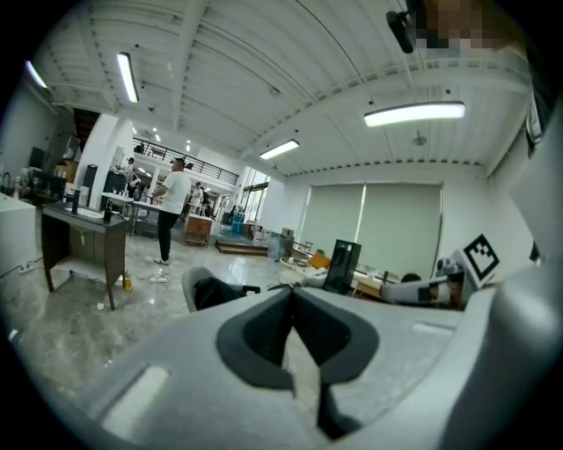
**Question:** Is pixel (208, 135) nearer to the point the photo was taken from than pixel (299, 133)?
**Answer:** no

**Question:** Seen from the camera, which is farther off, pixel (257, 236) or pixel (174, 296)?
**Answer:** pixel (257, 236)

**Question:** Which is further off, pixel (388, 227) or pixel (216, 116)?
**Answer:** pixel (388, 227)

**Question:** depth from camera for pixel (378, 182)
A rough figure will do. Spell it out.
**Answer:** two hundred sixty-six centimetres

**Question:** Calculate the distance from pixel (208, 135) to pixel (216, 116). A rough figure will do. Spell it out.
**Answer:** ninety-six centimetres

